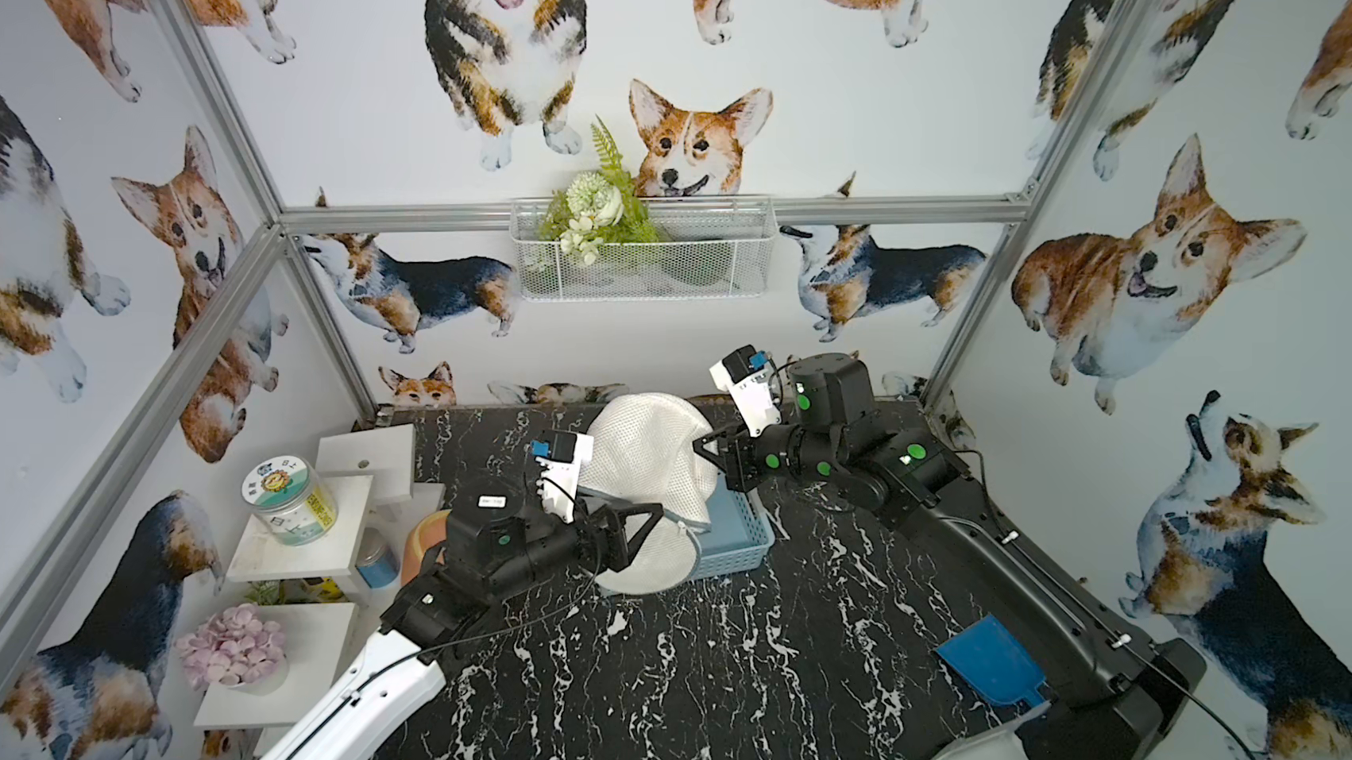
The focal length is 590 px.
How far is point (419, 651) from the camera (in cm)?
48.7
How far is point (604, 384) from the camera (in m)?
1.252
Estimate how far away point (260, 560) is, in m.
0.748
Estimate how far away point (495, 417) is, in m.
1.236
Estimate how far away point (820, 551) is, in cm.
101.2
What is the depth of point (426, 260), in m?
1.021
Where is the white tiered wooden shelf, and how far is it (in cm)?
(328, 593), 92.7 cm
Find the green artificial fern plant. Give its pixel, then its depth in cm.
(600, 208), 78.7 cm
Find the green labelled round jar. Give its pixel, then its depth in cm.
(291, 503), 70.6 cm
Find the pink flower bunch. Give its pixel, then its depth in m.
(236, 646), 0.642 m
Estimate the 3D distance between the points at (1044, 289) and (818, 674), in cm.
70.9
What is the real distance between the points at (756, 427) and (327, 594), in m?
0.722
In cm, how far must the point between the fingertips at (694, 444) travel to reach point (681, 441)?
2.3
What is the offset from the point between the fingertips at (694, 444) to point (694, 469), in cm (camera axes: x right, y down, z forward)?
0.1, 3.1, 0.8
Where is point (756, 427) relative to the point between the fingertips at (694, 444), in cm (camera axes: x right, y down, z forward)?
5.5, -1.6, -9.4
